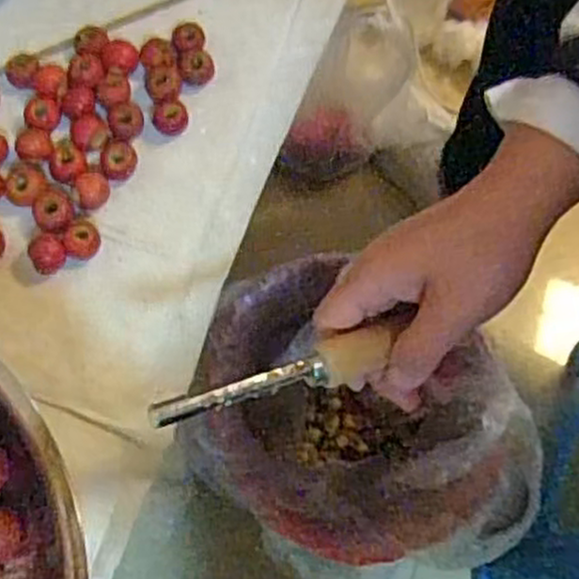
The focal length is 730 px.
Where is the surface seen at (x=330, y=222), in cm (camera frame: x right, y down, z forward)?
(4.3, -8.1, 85.0)

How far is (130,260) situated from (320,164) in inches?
15.34

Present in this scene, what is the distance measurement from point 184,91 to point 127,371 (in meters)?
0.195

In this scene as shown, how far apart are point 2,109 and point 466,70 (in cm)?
57.6

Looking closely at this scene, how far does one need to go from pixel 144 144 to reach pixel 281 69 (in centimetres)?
12.1

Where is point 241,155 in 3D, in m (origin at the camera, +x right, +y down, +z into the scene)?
(-0.035, -0.096, 0.514)

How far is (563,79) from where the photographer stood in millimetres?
369

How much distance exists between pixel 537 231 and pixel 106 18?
35.6 centimetres

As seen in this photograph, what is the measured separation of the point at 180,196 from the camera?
49.5 cm

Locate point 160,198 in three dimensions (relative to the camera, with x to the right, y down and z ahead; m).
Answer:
(-0.089, -0.063, 0.492)

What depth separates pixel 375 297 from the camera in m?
0.378

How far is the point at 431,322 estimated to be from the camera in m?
0.366

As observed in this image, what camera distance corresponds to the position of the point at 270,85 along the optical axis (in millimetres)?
527

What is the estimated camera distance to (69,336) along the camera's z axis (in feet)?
1.487

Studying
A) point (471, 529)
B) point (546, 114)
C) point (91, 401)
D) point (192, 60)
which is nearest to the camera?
point (546, 114)

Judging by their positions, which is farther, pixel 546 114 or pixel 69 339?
pixel 69 339

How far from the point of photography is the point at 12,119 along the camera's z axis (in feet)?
1.596

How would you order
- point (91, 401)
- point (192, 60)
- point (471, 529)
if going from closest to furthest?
point (91, 401)
point (192, 60)
point (471, 529)

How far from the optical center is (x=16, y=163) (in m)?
0.468

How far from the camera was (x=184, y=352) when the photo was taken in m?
0.474

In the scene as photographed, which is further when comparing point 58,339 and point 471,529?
point 471,529

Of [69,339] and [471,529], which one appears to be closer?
[69,339]

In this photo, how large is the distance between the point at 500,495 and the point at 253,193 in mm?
265
